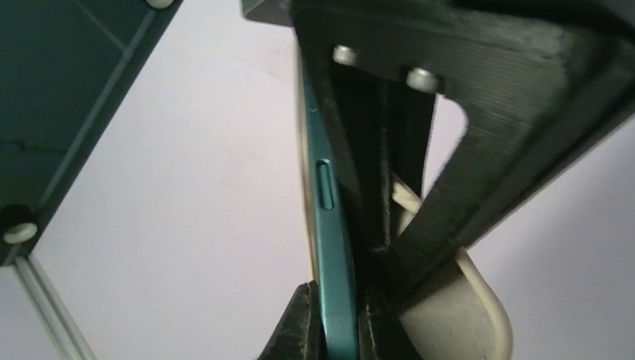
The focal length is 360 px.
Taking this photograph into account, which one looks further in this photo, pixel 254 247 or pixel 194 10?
pixel 194 10

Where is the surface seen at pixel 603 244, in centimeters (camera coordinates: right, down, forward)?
(28.9, 6.5, 35.0)

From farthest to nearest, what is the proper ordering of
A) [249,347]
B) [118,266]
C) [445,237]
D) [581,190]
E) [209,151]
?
[118,266]
[209,151]
[249,347]
[581,190]
[445,237]

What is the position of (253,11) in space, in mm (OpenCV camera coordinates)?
(-23, -61, 131)

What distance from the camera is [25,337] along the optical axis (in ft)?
2.33

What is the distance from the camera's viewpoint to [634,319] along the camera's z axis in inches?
13.31

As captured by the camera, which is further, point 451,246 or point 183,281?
point 183,281

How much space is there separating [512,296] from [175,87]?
0.58 meters

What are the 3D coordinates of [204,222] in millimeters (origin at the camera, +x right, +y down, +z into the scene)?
(-175, 66, 573)

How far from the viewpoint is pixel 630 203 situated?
0.34 metres

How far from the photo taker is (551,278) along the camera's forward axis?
1.210ft

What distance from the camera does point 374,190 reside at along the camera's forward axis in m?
0.10

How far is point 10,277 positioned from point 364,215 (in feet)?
3.11

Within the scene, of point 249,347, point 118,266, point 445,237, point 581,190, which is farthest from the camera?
point 118,266

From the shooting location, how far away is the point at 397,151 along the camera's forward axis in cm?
10.4

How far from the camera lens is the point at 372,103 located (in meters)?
0.09

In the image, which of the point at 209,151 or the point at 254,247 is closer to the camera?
the point at 254,247

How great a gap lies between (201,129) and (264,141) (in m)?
0.12

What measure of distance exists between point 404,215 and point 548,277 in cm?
35.9

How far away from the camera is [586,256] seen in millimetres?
356

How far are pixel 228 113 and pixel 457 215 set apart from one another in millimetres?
533

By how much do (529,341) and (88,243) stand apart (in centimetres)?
72.7

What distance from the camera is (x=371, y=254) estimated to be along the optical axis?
0.321 feet
